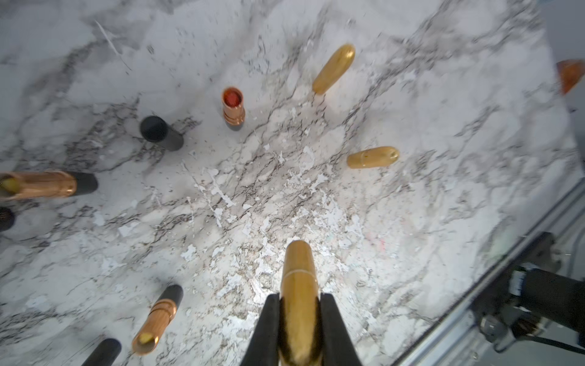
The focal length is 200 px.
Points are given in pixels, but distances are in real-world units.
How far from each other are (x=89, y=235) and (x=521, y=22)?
2.091 ft

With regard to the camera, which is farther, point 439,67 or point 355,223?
point 439,67

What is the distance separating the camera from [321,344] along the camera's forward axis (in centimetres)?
7.3

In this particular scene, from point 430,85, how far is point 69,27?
1.314ft

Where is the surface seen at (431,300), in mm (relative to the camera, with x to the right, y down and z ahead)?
(198, 155, 298)

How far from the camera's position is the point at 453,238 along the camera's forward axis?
305mm

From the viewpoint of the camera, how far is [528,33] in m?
0.332

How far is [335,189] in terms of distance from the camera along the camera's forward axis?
0.824ft

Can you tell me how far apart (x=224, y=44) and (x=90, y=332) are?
0.957ft

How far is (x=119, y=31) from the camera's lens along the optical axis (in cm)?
18.9

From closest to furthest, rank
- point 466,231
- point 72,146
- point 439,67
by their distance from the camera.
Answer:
point 72,146, point 439,67, point 466,231

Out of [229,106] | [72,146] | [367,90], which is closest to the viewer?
[229,106]

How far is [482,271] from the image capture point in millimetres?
325

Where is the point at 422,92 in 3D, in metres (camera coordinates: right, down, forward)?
(0.174, -0.121, 0.281)

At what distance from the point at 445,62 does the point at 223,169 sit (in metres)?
0.332

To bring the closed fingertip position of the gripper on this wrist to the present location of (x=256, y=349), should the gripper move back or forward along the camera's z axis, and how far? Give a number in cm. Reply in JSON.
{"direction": "back", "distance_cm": 3.2}

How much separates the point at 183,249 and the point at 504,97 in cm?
49.8

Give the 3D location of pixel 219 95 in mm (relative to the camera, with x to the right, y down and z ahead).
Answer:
(-79, -89, 213)

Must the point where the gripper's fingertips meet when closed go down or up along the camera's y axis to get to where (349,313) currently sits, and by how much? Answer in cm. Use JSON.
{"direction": "down", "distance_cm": 10.2}

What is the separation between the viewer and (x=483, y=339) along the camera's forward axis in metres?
0.325

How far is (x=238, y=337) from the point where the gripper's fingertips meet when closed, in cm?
18.1

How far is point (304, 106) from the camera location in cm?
23.8

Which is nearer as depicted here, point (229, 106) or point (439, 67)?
point (229, 106)

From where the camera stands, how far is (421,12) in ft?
0.903

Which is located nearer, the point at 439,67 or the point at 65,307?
the point at 65,307

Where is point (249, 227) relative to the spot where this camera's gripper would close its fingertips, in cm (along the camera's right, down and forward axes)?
(-5.1, -0.9, 13.0)

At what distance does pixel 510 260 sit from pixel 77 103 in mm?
599
